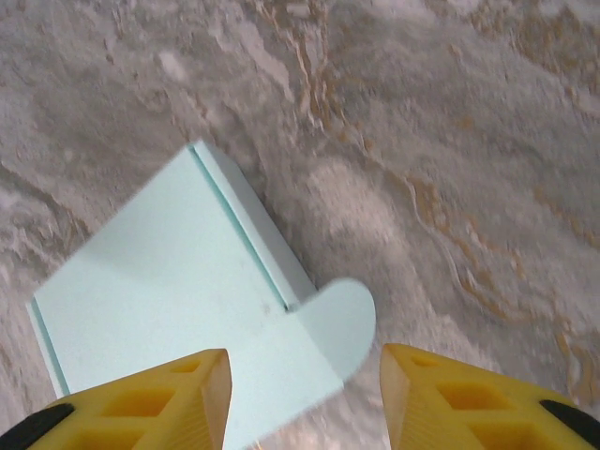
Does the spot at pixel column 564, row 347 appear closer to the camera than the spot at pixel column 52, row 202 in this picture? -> yes
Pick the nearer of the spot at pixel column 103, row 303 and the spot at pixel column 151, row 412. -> the spot at pixel column 151, row 412
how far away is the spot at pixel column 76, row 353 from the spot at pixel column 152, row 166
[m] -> 0.126 m
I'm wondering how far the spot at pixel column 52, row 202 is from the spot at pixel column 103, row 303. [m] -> 0.138 m
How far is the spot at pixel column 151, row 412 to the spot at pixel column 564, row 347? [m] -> 0.168 m
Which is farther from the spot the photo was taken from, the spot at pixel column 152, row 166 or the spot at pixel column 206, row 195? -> the spot at pixel column 152, row 166
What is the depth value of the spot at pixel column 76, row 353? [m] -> 0.208 m
